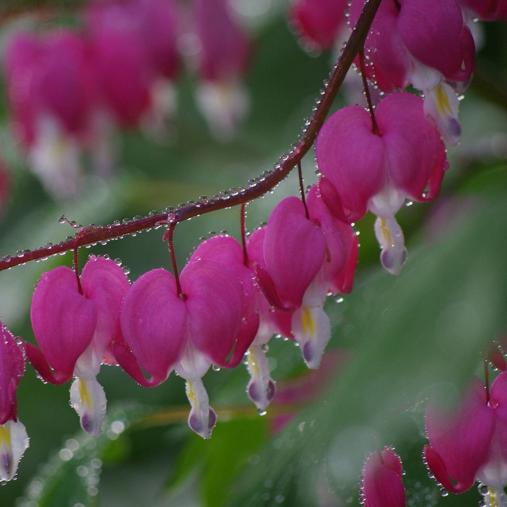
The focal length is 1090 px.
> From the viewpoint of this shot, is the bleeding heart flower at (186, 330) under 300 mm away? Return a boolean.
true
> For this image, determine the depth of the point at (451, 295). In mm, please. Number only.
130
> Distance of the point at (417, 104) from the lens? In mm, please. Number only.
181
> camera to the point at (495, 397) distance pls
In mm, please. Number only.
178
